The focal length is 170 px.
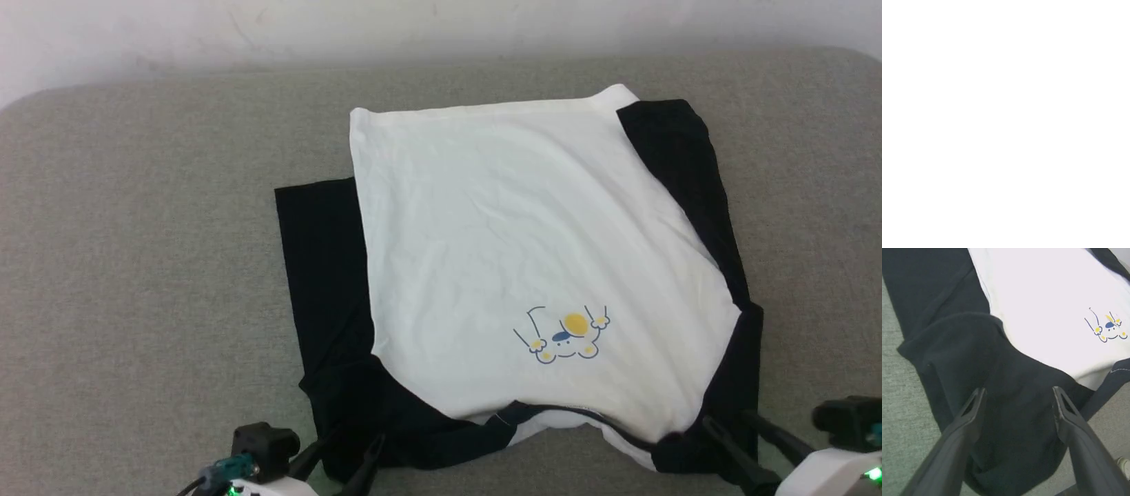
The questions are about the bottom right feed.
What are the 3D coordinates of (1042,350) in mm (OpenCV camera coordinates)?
(37, -21, 169)

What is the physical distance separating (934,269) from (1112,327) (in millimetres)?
238

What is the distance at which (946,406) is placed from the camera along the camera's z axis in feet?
0.423

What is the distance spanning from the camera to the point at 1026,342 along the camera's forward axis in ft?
0.541

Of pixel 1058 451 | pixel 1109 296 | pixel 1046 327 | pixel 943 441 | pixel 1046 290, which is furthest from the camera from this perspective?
pixel 1109 296

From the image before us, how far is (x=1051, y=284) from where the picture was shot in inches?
8.59

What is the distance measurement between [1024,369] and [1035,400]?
1.14 inches

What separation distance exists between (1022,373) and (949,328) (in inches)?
2.65

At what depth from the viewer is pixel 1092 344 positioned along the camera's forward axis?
204mm

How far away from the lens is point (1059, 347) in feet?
0.591

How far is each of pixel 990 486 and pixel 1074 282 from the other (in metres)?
0.272

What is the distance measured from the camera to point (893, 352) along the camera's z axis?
0.130 meters

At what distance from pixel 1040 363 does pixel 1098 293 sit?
0.199 metres

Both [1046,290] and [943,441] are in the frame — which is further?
[1046,290]

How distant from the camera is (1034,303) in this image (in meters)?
0.189

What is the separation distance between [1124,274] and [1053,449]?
390mm

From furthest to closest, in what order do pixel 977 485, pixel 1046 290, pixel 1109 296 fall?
1. pixel 1109 296
2. pixel 1046 290
3. pixel 977 485

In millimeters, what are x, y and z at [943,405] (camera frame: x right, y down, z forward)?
(-45, 24, 129)

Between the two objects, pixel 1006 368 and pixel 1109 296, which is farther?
pixel 1109 296

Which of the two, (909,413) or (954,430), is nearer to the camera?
(954,430)

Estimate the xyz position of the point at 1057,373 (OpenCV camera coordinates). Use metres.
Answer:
(0.049, 0.001, 0.163)

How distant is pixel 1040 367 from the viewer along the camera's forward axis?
0.158 m

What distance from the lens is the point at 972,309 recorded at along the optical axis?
15.6cm
